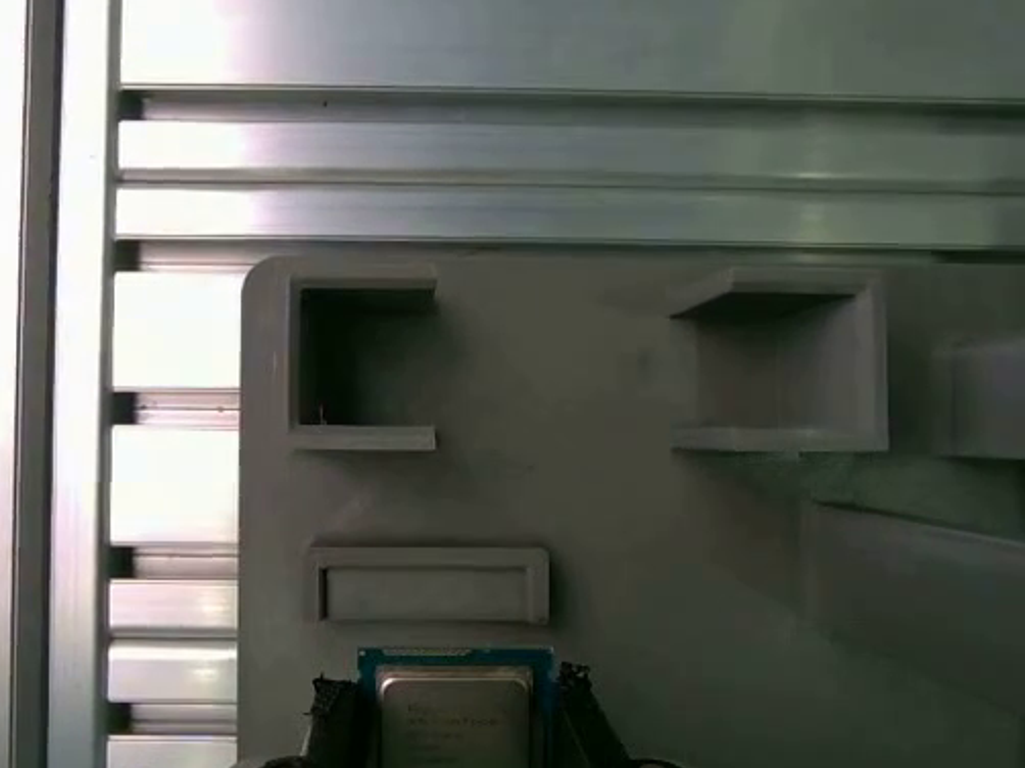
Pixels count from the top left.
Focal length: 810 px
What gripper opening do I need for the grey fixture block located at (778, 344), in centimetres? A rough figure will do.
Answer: 5
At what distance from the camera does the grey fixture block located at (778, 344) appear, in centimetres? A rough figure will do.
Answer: 20
